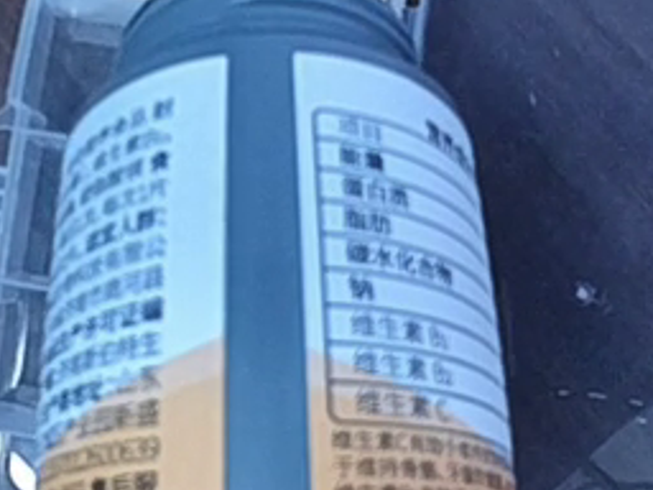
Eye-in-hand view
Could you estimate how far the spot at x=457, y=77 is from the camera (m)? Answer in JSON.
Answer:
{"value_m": 0.163}
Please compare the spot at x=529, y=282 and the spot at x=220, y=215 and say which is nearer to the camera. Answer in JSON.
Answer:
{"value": "spot at x=220, y=215"}
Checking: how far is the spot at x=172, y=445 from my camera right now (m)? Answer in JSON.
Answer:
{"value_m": 0.070}
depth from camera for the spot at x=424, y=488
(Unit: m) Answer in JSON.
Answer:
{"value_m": 0.070}
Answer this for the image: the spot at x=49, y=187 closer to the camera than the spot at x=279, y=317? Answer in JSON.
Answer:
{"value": false}
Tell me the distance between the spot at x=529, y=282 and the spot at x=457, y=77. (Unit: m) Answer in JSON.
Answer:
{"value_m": 0.042}
